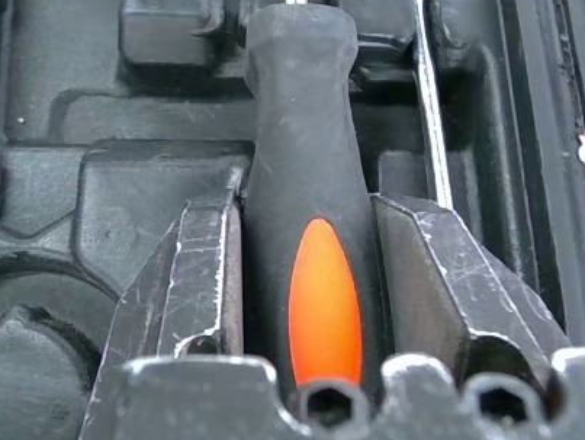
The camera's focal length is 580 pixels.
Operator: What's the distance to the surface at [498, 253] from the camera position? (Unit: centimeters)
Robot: 12.0 centimeters
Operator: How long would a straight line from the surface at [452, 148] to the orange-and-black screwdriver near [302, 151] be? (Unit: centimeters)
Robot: 5.3 centimeters
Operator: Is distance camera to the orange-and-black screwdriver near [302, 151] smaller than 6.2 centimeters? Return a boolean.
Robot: False
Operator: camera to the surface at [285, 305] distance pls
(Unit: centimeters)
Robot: 8.1 centimeters
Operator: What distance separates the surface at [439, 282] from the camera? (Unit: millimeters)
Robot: 70 millimeters
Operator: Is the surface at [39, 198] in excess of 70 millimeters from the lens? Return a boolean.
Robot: True
